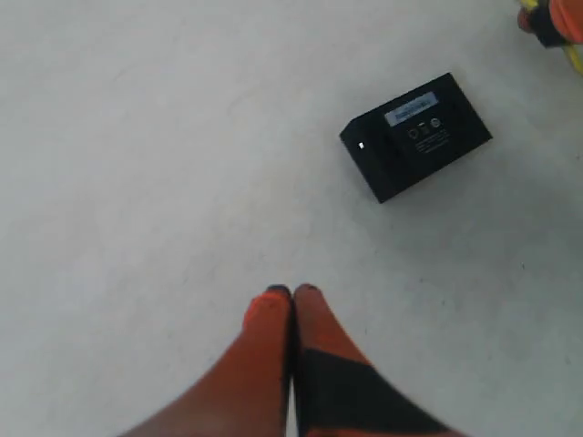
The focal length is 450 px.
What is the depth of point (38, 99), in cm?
25.0
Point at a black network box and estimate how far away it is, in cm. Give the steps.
Pixel: (407, 138)
Opposite edges: (358, 167), (468, 102)
Size in pixels = √((468 - 358)² + (167 - 102)²) = 128 px
True size ≈ 8.3 cm
Distance = focal length · true size / size in pixels = 450 · 8.3 / 128 = 29.2 cm
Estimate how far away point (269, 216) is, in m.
0.260
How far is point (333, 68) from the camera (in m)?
0.301
